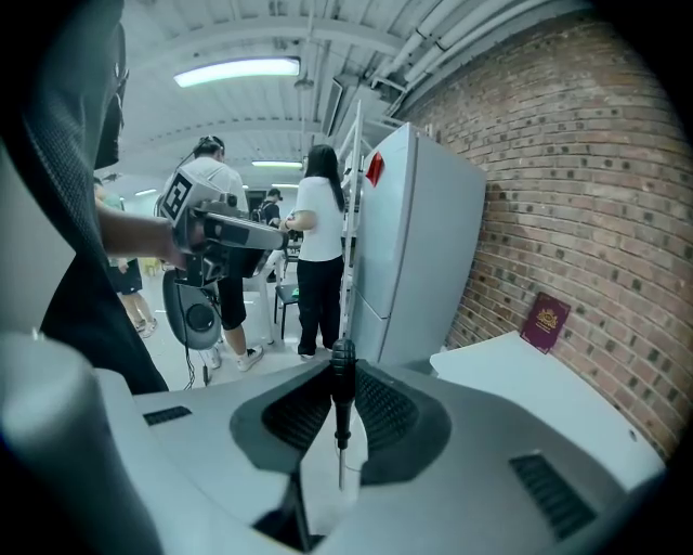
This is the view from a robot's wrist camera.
how far past the point at (428, 314) is the point at (258, 141), depth-wise
In inches, please.
Answer: about 71.8 inches
So how far away from us is the screwdriver located at (342, 373) in this picture in inches?
Answer: about 4.1 inches
I need the depth offset of the point at (420, 341) relative to the point at (445, 269), please. In inches, please.
Answer: about 5.9 inches
What's the depth to the point at (199, 204) in inches?
Answer: about 6.9 inches
Give me the depth of the point at (236, 368). In inches, please.
Answer: about 41.8 inches
Guess how far the point at (442, 340) is from the lens. In inches, please.
Answer: about 38.2 inches
